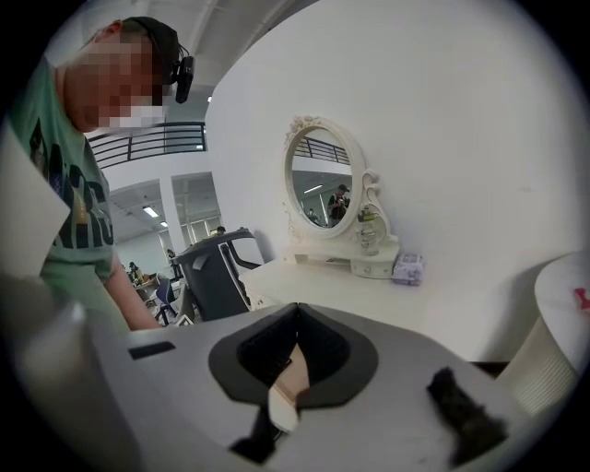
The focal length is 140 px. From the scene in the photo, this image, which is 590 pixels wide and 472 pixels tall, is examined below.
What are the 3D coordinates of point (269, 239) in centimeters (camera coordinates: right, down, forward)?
(-26.5, 2.8, 130.4)

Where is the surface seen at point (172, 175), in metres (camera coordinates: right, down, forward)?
(-2.267, -1.106, 1.912)

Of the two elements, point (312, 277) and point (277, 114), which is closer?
point (312, 277)

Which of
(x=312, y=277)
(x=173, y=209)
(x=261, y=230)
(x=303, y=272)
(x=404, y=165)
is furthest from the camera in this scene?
(x=173, y=209)

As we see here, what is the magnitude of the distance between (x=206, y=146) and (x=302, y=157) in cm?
295.5

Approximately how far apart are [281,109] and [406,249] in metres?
1.120

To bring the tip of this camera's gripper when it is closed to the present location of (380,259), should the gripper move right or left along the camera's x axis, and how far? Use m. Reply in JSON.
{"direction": "right", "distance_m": 0.308}

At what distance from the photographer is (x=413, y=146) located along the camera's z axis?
1.247 feet

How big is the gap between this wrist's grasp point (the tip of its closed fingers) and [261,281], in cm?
71.5

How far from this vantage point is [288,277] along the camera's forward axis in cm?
73.9

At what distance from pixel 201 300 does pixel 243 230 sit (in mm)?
705

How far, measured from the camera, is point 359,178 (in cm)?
54.2

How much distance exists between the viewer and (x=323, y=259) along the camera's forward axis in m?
0.806

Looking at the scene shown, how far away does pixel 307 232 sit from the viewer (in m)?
0.882

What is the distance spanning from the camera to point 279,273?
81.9 cm

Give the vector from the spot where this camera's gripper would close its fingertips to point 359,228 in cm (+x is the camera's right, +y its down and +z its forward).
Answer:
(24.6, -8.4, 40.0)

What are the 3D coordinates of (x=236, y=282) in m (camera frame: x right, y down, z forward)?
(-0.489, 0.370, 1.034)

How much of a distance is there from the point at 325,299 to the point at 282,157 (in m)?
0.849

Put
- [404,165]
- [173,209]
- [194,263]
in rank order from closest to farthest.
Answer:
[404,165], [194,263], [173,209]

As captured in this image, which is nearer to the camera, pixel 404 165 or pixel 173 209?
pixel 404 165

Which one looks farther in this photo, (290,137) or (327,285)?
(290,137)

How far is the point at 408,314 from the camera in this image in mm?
290

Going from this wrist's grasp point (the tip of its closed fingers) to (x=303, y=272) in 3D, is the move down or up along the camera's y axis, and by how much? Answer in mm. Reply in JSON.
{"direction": "down", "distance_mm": 144}

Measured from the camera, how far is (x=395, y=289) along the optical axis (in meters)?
0.403

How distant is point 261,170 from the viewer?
1107mm

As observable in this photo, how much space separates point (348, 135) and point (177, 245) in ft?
9.123

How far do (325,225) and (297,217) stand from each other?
210 mm
